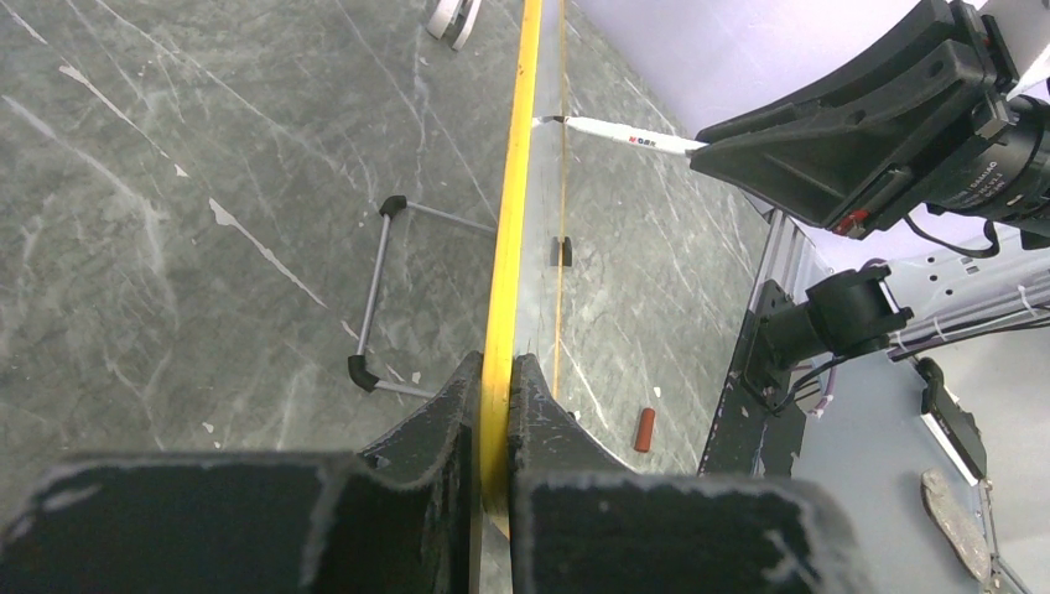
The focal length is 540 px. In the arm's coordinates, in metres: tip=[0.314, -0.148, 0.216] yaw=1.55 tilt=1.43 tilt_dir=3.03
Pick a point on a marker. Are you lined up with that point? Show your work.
Marker: pixel (665, 142)
Spot straight below the gripper: (312, 483)
Offset right in the picture ≈ 0.112 m
Offset up in the picture ≈ 0.165 m
Picture right, in the arm's axes = (cos(yaw), sin(yaw)) = (cos(1.55), sin(1.55)) = (0.021, 1.000)
Picture up, in the arm's axes = (-sin(yaw), cos(yaw)) = (-1.000, 0.021)
Move = offset right * picture right + offset up * picture up = 0.112 * (0.021, 1.000) + 0.165 * (-1.000, 0.021) = (-0.163, 0.115) m
Goal = tip + move = (0.314, -0.148) + (-0.163, 0.115) = (0.151, -0.033) m
Distance to move = sqrt((-0.163)^2 + 0.115^2) = 0.199 m
Lined up (within 0.02 m)? 0.199 >= 0.02, so no
